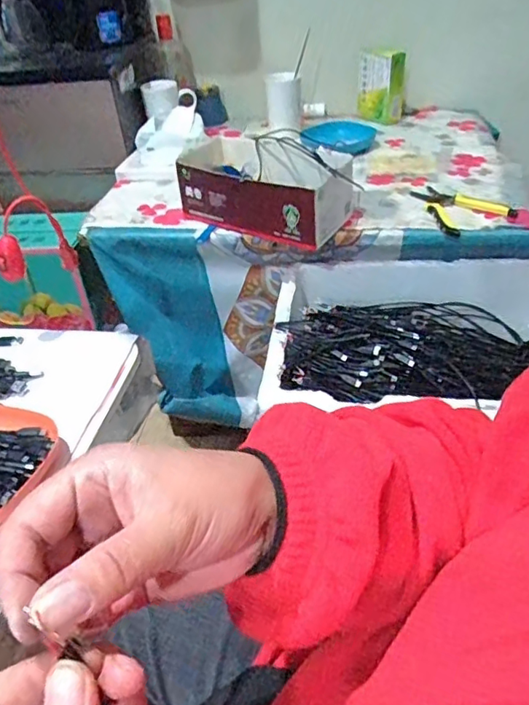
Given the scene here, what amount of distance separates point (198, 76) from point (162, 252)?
55.0cm

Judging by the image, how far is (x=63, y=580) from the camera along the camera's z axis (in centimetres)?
19.5

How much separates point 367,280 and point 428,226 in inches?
5.13

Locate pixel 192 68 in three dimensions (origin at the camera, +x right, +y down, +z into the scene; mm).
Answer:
(-155, -613, 1196)

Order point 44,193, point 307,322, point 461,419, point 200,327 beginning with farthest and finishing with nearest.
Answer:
point 44,193
point 200,327
point 307,322
point 461,419

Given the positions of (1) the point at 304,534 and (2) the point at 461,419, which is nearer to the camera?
(1) the point at 304,534

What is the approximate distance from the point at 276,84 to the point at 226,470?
944 millimetres

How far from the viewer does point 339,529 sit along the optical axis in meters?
0.255

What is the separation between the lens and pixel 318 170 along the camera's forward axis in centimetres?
82.6

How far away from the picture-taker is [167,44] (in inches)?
45.24

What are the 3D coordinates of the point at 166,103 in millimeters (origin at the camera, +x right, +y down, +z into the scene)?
(-195, -496, 1100)

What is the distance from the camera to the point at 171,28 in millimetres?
1128

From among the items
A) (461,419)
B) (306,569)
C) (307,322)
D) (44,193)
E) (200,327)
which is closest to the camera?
(306,569)

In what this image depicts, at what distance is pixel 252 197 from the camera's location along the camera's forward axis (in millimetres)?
789

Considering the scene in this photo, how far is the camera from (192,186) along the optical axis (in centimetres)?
84.1

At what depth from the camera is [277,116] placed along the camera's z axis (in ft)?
3.574

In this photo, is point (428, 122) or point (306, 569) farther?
point (428, 122)

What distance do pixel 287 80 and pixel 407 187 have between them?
0.313 meters

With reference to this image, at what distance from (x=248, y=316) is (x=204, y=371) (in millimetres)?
151

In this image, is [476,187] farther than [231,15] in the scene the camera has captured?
No

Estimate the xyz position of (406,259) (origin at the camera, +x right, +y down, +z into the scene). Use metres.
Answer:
(0.222, -0.145, 0.862)

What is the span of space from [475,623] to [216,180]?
694 millimetres

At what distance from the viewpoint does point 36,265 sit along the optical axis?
1029mm
